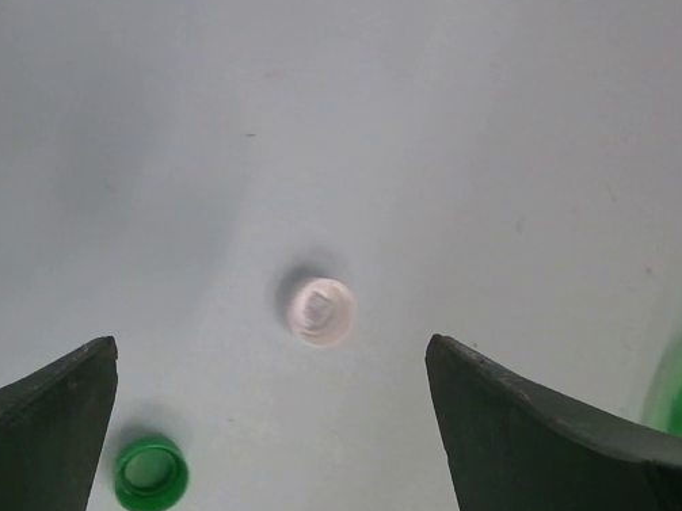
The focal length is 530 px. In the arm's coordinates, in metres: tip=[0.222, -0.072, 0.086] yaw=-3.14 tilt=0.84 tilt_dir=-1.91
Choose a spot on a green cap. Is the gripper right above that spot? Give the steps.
Green cap: at (151, 465)
Where the gripper would land: (207, 313)
Gap right in the image ≈ -0.025 m
Gap up in the image ≈ -0.063 m
Image right, in the arm's axes = (cos(yaw), sin(yaw)) = (cos(-3.14), sin(-3.14)) = (-1.000, -0.002)
Image up, in the arm's axes = (-sin(yaw), cos(yaw)) = (0.002, -1.000)
Move = gap right · image right + gap up · image up = -0.025 · (-1.000, -0.002) + (-0.063) · (0.002, -1.000) = (0.025, 0.063) m
Target = tip + move = (0.222, -0.072) + (0.025, 0.063) = (0.247, -0.009) m
Distance to move = √(0.025² + 0.063²) = 0.068 m
Lined up (within 0.02 m)? 0.068 ≥ 0.02, so no
